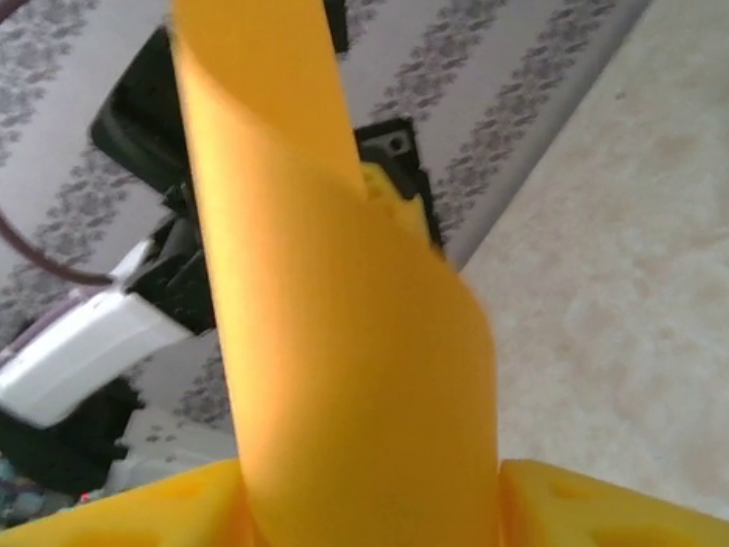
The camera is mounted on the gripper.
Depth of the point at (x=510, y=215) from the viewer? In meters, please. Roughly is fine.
Approximately 0.84 meters.
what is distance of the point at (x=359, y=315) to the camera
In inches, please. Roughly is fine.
About 3 inches.
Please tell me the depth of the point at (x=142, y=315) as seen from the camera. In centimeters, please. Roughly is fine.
Roughly 38 centimeters from the viewpoint.
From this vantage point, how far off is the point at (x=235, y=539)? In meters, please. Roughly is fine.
Estimated at 0.08 meters.
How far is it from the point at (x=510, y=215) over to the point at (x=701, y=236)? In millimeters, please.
I'd say 310 millimeters.
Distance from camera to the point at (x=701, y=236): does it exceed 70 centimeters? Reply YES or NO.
NO
